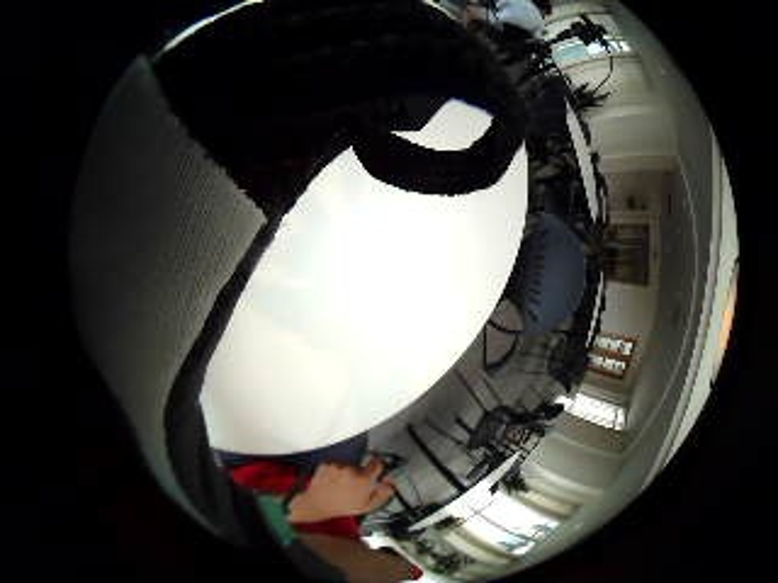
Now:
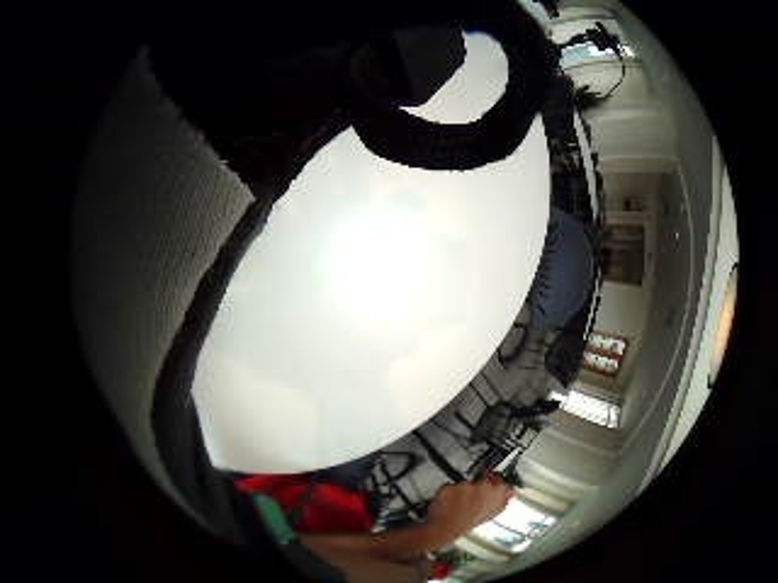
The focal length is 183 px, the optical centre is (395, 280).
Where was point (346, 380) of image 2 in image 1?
[285, 385]
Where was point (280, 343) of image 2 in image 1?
[234, 354]
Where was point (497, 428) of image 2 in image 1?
[497, 433]
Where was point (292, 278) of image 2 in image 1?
[237, 309]
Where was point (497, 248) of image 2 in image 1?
[433, 271]
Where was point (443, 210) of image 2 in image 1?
[359, 244]
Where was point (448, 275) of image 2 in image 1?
[369, 302]
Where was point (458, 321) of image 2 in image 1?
[388, 342]
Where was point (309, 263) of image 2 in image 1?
[247, 298]
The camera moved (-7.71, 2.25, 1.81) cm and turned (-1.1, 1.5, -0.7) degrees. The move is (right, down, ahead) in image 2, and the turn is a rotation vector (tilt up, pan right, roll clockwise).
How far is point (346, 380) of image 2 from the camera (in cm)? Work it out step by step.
In image 1: (285, 385)
Lens distortion: too large to triangulate
Depth by eye ~ 13.0 cm
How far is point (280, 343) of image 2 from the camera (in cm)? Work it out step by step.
In image 1: (234, 354)
Lens distortion: too large to triangulate
Depth by eye ~ 10.6 cm
